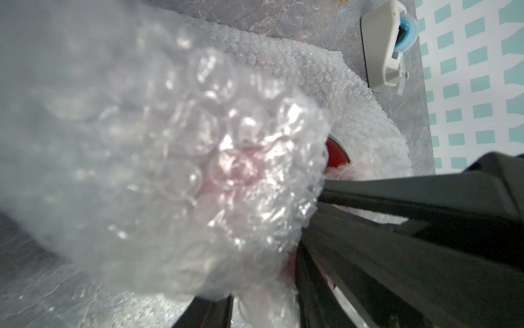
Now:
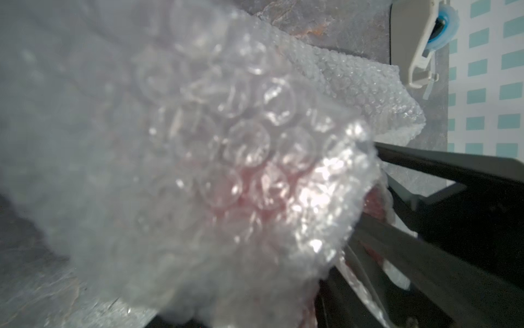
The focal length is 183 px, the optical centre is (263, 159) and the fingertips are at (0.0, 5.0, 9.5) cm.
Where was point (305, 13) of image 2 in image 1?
[285, 29]
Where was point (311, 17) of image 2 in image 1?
[290, 32]
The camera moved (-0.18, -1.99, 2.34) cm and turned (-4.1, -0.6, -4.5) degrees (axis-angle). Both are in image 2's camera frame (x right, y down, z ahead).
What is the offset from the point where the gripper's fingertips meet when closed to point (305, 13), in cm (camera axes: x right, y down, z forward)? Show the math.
Match in image 1: (285, 29)
Lens distortion: small
With the camera's turn undone = (285, 29) rotated by (4.1, 0.6, 4.5) degrees = (299, 10)
Parallax in x = 299 - 305 = -6 px, too small to triangulate
Depth by eye ≈ 17.2 cm
Right of the camera ≈ 4.0 cm
Down from the camera ≈ -12.9 cm
From the fingertips = (right, down, depth) - fingertips = (4.0, -12.9, 17.2) - (0.0, 5.0, 9.5) = (4.0, -17.9, 7.7) cm
Between the fingers? no
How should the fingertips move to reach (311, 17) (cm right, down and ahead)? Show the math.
Match in image 1: (290, 32)
Lens distortion: small
With the camera's turn undone = (290, 32) rotated by (4.1, 0.6, 4.5) degrees = (304, 14)
Parallax in x = 304 - 311 = -7 px, too small to triangulate
Depth by eye ≈ 17.7 cm
Right of the camera ≈ 4.7 cm
Down from the camera ≈ -12.9 cm
From the fingertips = (right, down, depth) - fingertips = (4.7, -12.9, 17.7) - (0.0, 5.0, 9.5) = (4.7, -17.9, 8.2) cm
Between the fingers? no
